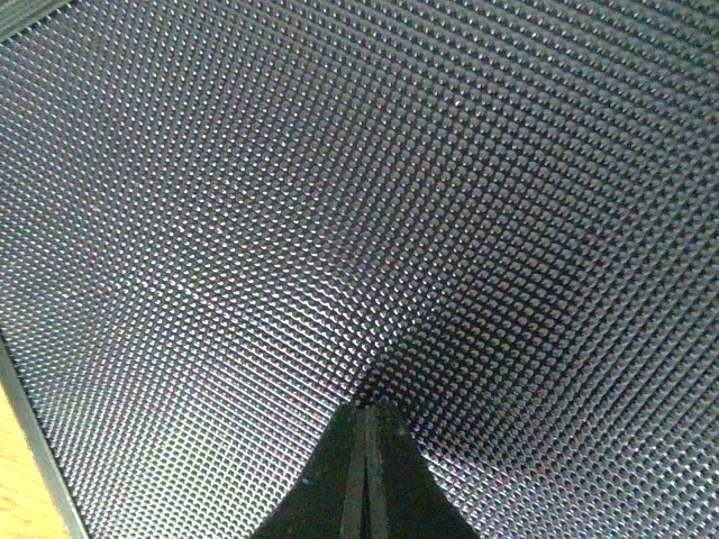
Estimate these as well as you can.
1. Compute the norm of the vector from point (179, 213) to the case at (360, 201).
45 millimeters
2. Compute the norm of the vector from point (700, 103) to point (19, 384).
181 millimeters
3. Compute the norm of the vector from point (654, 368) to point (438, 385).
43 millimeters
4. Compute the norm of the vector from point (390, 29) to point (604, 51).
39 millimeters
